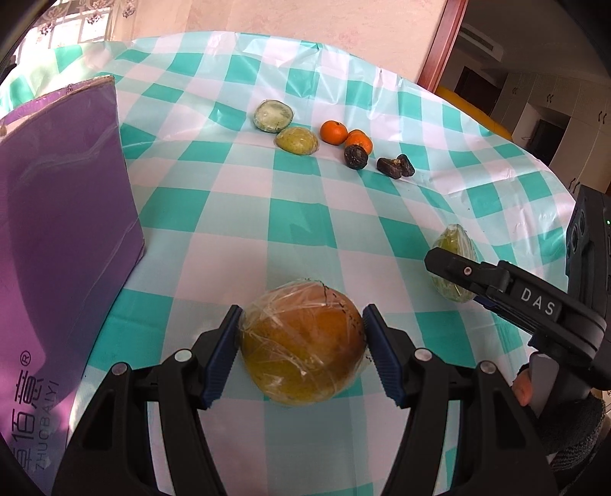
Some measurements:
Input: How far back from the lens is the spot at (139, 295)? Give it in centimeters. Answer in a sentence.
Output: Relative to the camera, the spot at (139, 295) sits at a depth of 12.1 centimeters.
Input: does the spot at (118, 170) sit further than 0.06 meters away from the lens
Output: yes
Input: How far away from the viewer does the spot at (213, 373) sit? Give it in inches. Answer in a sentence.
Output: The spot at (213, 373) has a depth from the camera of 2.7 inches.
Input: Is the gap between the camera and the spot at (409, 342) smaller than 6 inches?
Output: yes
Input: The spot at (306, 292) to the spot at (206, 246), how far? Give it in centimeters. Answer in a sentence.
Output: Between the spot at (306, 292) and the spot at (206, 246), the distance is 9.3 centimeters.
